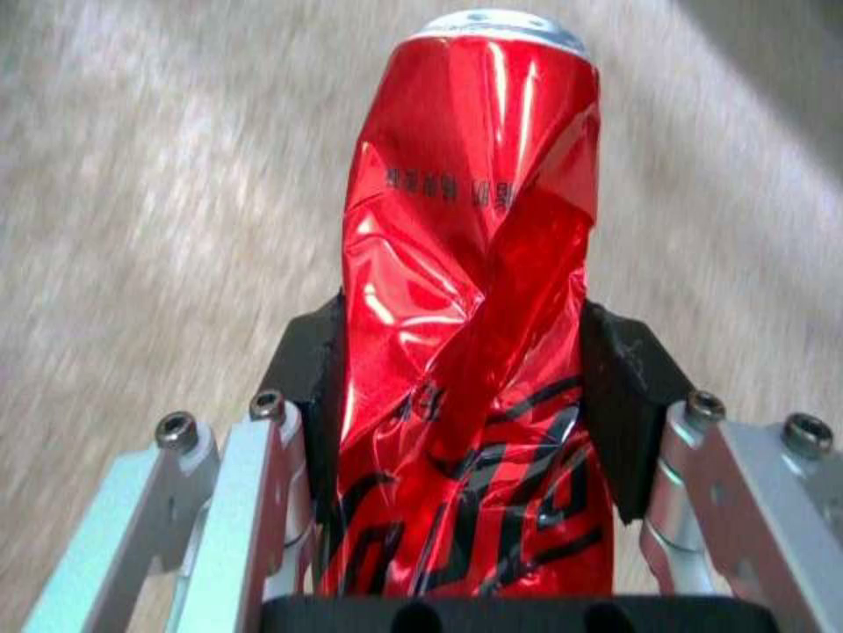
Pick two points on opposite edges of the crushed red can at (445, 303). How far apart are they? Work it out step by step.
Physical span ≈ 6.4 cm
Edges: (344, 303), (584, 303)
Apparent span = 584 - 344 = 240 px
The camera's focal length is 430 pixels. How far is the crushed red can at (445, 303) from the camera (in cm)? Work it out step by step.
Distance = focal length * physical span / apparent span = 430 * 6.4 / 240 = 11.5 cm
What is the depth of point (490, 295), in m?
0.108
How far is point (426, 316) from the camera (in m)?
0.109
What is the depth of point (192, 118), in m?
0.220
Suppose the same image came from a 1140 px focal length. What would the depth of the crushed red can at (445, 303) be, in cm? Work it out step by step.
Distance = focal length * physical span / apparent span = 1140 * 6.4 / 240 = 30.4 cm
